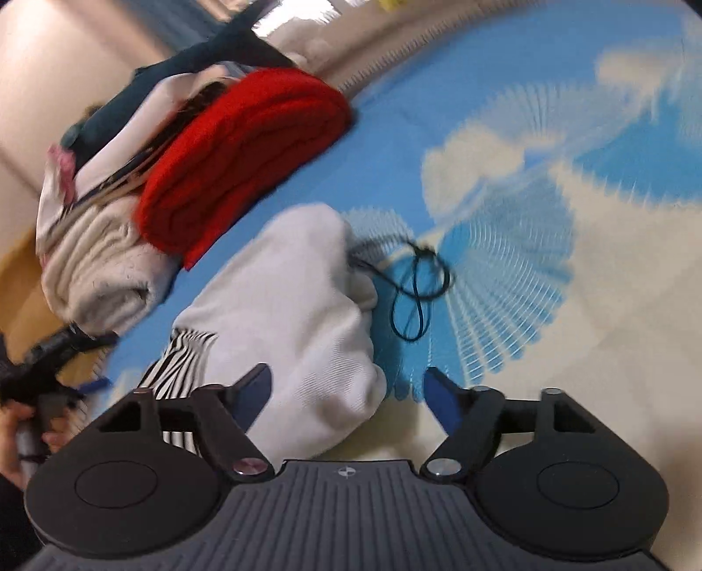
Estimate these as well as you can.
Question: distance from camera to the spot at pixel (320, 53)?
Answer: 36.5 in

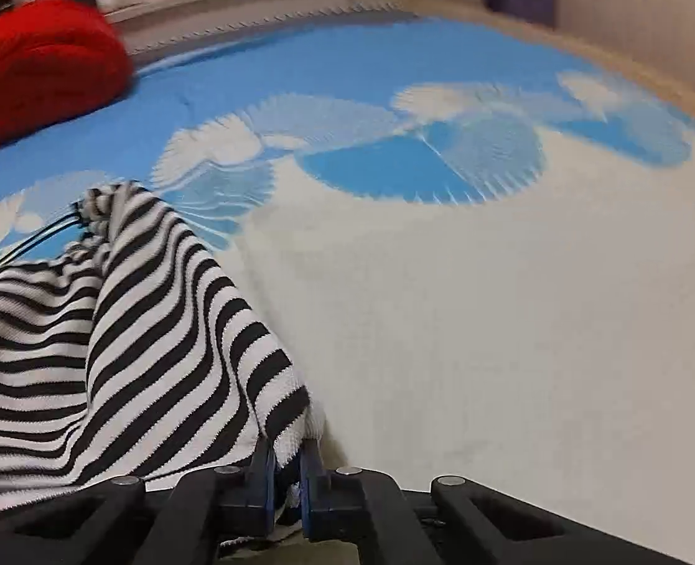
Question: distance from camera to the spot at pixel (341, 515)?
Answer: 3.4 in

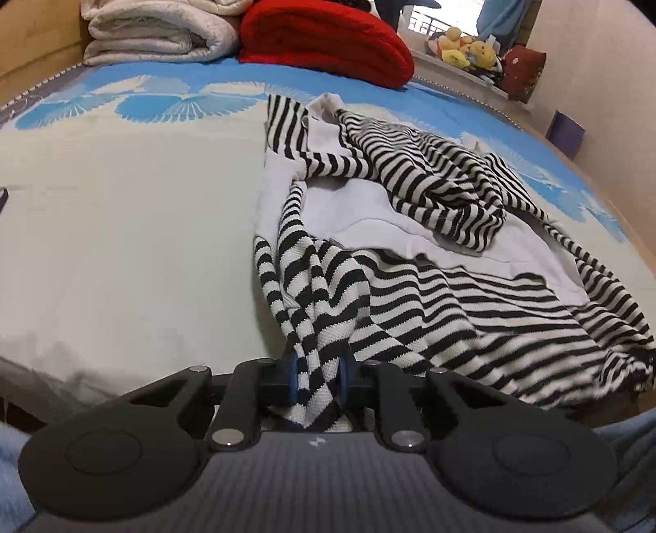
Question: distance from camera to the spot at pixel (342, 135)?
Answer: 15.7 in

